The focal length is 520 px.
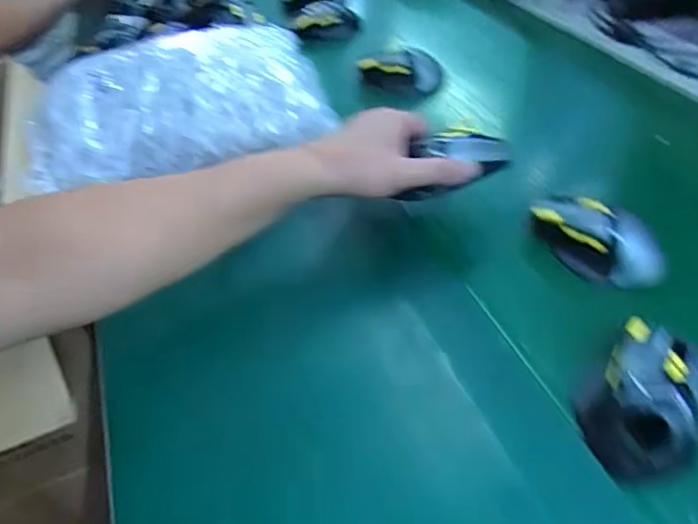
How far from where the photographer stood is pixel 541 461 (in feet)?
1.191

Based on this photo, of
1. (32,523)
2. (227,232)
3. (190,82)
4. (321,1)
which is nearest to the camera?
(227,232)

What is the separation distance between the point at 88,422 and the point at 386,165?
0.519 metres

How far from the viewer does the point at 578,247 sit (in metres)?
0.450

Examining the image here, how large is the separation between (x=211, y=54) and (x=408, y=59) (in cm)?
25.9

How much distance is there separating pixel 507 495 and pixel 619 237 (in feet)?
0.729

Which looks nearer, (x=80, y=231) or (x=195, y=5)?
(x=80, y=231)

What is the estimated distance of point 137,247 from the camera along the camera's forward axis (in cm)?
38.4

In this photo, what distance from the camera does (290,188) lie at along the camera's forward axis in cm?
42.1

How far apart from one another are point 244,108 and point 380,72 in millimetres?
232

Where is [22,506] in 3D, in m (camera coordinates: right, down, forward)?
(-0.439, 0.328, 0.699)

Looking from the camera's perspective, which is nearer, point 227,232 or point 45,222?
point 45,222

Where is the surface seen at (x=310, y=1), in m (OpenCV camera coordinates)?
(-0.066, -0.444, 0.887)

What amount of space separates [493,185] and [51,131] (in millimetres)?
676

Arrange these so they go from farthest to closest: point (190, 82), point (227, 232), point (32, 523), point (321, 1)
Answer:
point (321, 1)
point (32, 523)
point (190, 82)
point (227, 232)

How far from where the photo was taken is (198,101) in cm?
55.8

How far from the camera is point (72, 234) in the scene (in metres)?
0.361

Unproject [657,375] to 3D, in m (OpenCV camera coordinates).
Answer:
(0.201, 0.074, 0.338)

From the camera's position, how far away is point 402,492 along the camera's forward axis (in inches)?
14.95

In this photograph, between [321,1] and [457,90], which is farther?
[321,1]

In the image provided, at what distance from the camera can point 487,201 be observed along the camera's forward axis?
0.919 meters

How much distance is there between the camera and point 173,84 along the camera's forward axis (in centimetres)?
57.5

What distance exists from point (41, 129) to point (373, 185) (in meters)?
0.378
